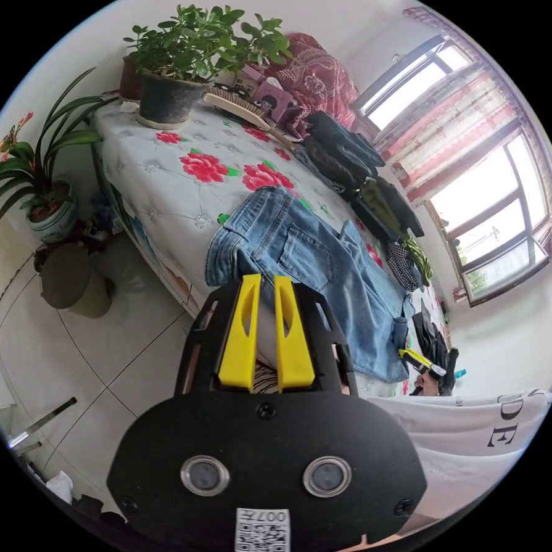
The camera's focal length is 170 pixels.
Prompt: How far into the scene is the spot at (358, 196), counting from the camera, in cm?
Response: 78.8cm.

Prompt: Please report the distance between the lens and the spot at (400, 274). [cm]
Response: 82.3cm.

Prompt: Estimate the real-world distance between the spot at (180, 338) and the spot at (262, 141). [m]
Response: 1.124m.

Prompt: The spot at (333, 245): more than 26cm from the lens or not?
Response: Yes.

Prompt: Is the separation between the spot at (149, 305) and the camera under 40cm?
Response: No.

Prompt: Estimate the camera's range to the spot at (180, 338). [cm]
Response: 90.3cm.

